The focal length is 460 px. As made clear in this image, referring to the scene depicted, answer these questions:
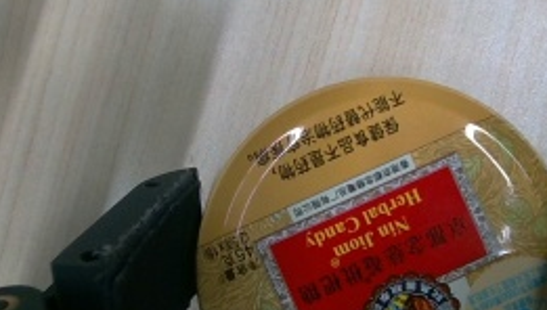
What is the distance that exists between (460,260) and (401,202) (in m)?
0.015

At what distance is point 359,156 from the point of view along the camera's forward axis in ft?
0.269

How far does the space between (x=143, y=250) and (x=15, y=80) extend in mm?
69

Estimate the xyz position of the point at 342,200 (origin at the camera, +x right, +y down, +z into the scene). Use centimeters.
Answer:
(1.3, 0.8, 8.2)

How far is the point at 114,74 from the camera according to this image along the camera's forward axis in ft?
0.376

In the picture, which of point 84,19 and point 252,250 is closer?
point 252,250

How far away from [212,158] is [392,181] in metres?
0.046

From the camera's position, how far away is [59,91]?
0.380 feet

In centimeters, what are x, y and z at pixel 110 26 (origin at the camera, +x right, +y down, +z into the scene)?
(-3.8, -3.1, 11.6)

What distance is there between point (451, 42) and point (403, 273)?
2.29 inches

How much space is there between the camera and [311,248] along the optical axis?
0.082 meters

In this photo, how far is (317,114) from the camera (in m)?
0.084

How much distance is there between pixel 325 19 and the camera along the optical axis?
0.358 feet

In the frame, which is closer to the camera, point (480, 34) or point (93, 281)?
point (93, 281)

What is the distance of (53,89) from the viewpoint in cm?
11.6

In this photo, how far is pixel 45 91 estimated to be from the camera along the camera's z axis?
11.6cm

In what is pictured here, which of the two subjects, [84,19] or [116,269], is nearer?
[116,269]

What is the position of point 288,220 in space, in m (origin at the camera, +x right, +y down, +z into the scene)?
(0.003, 0.012, 0.083)

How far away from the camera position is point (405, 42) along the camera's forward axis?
106 mm

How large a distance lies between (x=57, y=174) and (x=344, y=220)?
7.2cm

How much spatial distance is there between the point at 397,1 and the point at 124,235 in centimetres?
8.0
